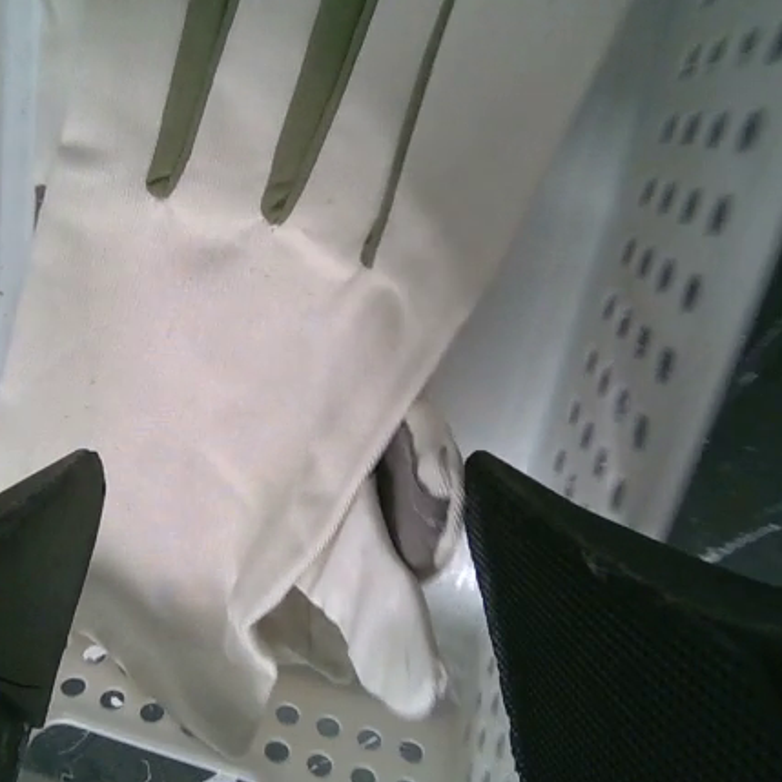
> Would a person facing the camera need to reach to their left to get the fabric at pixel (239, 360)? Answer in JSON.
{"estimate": "no"}
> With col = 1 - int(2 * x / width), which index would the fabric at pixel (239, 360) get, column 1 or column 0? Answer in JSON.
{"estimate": "column 1"}
